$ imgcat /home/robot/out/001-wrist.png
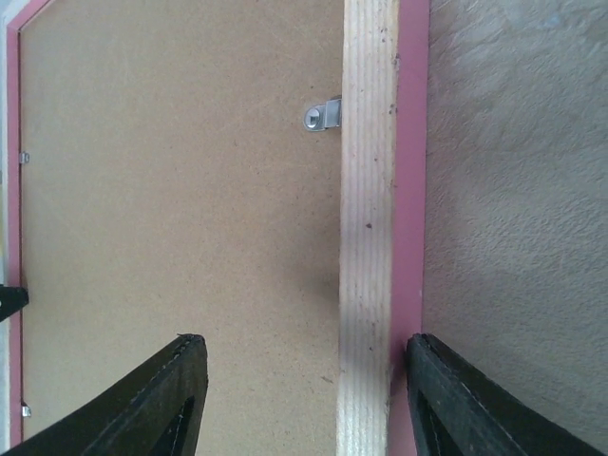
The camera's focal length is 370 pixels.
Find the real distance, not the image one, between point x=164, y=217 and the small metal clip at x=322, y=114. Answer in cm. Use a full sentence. The distance separating point x=164, y=217 and the small metal clip at x=322, y=114 is roughly 9.1 centimetres.
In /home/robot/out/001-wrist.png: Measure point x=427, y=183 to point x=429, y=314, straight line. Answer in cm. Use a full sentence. The real-world distance between point x=427, y=183 and point x=429, y=314 is approximately 3.5 centimetres.
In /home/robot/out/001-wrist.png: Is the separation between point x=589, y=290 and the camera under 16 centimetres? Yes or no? yes
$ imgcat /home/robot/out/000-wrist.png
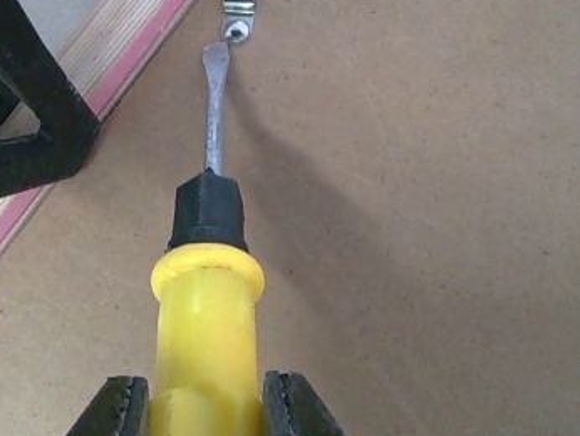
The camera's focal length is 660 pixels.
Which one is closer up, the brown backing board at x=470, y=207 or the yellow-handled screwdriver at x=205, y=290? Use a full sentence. The nearer to the camera, of the brown backing board at x=470, y=207 and the yellow-handled screwdriver at x=205, y=290, is the yellow-handled screwdriver.
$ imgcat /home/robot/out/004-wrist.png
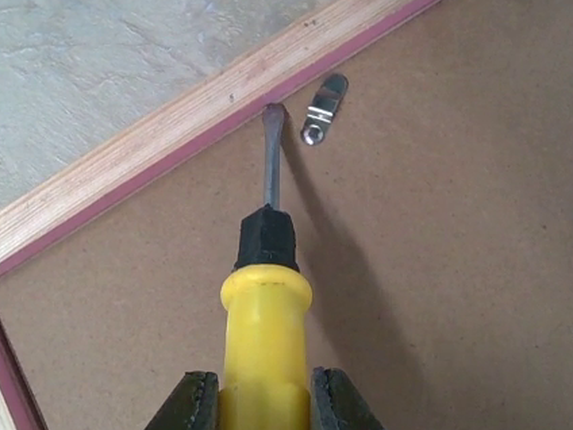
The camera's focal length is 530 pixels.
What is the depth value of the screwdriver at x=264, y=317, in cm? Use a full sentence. The scene depth at the screwdriver at x=264, y=317 is 9.9 centimetres.
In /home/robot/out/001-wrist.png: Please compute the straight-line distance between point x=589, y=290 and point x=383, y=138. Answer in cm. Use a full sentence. The distance from point x=589, y=290 to point x=383, y=138 is 5.4 centimetres.
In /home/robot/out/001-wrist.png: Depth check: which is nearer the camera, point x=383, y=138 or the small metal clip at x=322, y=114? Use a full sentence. When point x=383, y=138 and the small metal clip at x=322, y=114 are compared by distance to the camera, the closer is point x=383, y=138.
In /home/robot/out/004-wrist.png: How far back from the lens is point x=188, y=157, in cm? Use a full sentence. Seen from the camera, point x=188, y=157 lies at a depth of 16.2 centimetres.
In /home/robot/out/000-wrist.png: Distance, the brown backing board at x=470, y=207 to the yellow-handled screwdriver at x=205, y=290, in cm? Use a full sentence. The vector from the brown backing board at x=470, y=207 to the yellow-handled screwdriver at x=205, y=290 has a length of 6.7 centimetres.
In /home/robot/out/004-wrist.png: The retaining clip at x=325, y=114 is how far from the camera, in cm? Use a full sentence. The retaining clip at x=325, y=114 is at a depth of 15.9 centimetres.
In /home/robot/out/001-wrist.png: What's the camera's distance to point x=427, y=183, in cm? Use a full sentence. Seen from the camera, point x=427, y=183 lies at a depth of 9.9 centimetres.
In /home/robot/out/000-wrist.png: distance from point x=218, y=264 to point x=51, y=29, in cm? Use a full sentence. The distance separating point x=218, y=264 and point x=51, y=29 is roughly 10.7 centimetres.
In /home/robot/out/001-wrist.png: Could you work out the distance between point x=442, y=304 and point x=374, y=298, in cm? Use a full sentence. The direct distance between point x=442, y=304 and point x=374, y=298 works out to 2.2 centimetres.
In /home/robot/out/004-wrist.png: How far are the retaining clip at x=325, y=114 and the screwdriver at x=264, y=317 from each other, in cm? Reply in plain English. Straight-line distance, the retaining clip at x=325, y=114 to the screwdriver at x=264, y=317: 7.9 centimetres.
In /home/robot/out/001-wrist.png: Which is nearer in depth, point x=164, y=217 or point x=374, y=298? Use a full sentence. In the depth comparison of point x=164, y=217 and point x=374, y=298, the closer one is point x=374, y=298.
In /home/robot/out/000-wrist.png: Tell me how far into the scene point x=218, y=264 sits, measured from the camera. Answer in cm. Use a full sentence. The camera is separated from point x=218, y=264 by 10.5 centimetres.
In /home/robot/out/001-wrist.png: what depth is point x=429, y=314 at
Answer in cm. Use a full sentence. In camera coordinates, point x=429, y=314 has a depth of 9.9 centimetres.
